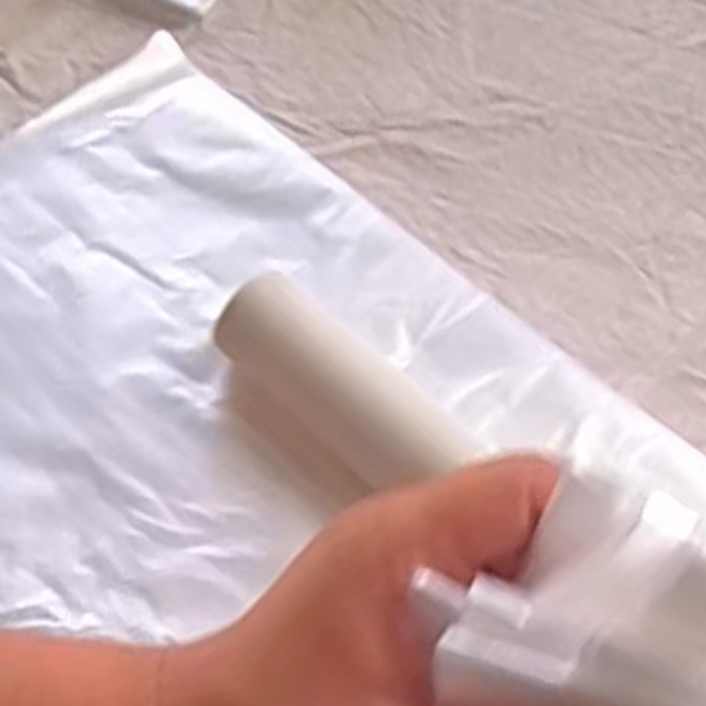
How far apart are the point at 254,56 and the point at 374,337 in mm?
179

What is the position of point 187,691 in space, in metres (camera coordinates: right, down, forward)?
(-0.037, 0.076, 0.259)

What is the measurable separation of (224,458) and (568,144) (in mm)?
229

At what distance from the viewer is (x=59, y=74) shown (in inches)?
21.73

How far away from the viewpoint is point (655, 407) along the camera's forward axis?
0.478m

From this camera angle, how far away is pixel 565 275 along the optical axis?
1.682 feet

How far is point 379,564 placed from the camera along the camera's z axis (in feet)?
0.809

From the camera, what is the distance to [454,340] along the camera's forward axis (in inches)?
18.77

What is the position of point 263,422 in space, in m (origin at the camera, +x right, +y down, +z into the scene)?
(-0.034, 0.026, 0.442)

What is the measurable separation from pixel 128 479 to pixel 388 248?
153 millimetres

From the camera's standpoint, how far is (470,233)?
0.521m

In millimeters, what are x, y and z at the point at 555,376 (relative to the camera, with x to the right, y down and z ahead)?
(80, 9, 473)

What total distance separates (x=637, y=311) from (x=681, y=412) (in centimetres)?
4.9

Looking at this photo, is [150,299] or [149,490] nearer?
[149,490]

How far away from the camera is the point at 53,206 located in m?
0.500

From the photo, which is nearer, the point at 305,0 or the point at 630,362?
the point at 630,362

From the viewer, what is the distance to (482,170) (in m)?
0.541

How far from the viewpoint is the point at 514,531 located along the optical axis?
246 mm

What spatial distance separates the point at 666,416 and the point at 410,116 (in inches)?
7.26

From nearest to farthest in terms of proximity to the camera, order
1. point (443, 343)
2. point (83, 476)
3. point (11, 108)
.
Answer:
point (83, 476)
point (443, 343)
point (11, 108)

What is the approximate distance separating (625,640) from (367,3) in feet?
1.462

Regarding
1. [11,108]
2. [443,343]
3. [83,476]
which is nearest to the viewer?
[83,476]
